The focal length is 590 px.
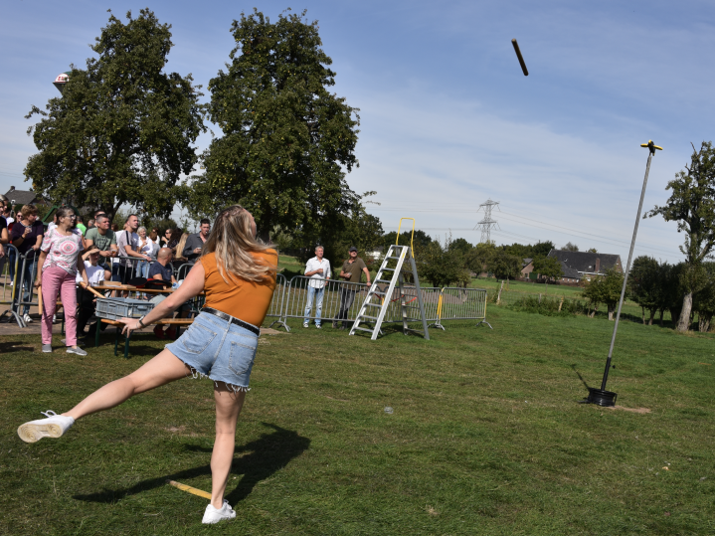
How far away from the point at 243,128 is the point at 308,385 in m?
25.5

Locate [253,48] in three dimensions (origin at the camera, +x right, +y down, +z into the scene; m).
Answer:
(-5.62, -11.83, 32.04)

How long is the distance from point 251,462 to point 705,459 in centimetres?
467

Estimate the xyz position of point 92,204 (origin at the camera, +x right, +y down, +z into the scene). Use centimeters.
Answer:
(-1432, -344, 3220)

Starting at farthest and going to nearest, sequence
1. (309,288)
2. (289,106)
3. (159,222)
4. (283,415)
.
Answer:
(159,222) → (289,106) → (309,288) → (283,415)

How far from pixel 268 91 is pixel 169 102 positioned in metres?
5.99

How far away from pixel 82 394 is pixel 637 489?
17.7 feet

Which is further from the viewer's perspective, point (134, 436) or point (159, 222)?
point (159, 222)

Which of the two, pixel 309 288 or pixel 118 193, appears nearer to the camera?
pixel 309 288

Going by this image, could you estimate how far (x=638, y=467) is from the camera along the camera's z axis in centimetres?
565

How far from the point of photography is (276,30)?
1250 inches

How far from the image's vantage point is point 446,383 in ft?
30.1

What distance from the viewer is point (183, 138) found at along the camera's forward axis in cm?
3226

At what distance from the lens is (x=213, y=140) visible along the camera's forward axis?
105 ft

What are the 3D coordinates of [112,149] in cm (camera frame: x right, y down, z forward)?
(-1294, -626, 3148)

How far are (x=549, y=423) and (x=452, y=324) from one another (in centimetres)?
1248

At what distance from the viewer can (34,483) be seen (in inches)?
157

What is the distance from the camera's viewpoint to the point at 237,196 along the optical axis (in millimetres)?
31927

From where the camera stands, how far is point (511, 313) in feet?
92.6

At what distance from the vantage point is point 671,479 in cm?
537

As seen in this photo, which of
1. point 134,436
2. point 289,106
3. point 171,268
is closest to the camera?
point 134,436

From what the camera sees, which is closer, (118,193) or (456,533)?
(456,533)

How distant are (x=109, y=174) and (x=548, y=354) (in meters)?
25.3
